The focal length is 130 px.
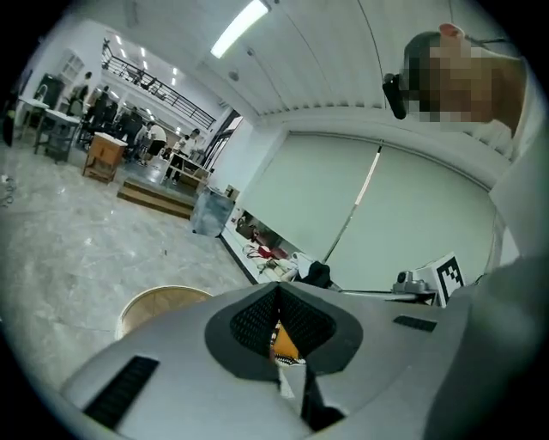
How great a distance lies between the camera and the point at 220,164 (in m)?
3.258

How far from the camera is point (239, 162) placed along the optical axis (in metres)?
2.716

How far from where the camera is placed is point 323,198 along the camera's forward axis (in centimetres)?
165.5

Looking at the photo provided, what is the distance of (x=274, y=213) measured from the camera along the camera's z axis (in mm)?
2031

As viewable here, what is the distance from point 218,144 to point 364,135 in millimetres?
5697

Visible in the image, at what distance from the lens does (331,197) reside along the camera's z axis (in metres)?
1.598

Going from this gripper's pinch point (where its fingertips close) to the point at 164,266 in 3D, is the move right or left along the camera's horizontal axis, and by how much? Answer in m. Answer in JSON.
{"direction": "left", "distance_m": 1.144}

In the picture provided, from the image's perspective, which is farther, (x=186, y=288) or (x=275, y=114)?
(x=275, y=114)

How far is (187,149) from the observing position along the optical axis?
2640 mm

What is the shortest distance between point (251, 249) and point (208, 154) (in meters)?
5.943

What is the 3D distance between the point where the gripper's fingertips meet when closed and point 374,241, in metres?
1.526

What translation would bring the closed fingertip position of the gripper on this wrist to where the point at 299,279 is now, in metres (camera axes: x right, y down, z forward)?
(0.243, 0.577, 1.167)

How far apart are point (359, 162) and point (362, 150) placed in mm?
213

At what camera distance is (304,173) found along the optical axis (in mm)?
1910

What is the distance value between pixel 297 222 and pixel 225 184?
1.944 metres

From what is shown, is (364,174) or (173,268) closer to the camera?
(173,268)

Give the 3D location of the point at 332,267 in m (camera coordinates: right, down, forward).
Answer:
(0.656, 0.559, 1.388)

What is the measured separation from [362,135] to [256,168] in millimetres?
1826

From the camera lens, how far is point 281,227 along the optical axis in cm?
190.4

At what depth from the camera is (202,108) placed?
16.316 ft

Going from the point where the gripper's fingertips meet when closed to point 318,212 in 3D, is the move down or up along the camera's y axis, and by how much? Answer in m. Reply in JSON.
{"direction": "up", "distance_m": 0.143}

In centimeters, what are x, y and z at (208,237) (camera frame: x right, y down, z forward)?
(-120.9, 32.3, 215.4)

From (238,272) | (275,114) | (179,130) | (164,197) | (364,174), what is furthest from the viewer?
(179,130)

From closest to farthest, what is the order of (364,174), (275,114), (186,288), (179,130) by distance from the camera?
(186,288), (364,174), (275,114), (179,130)

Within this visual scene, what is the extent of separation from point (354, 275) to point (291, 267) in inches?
28.05

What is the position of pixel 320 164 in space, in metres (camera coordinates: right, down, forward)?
(0.666, -0.822, 1.802)

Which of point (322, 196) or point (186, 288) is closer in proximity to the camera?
point (186, 288)
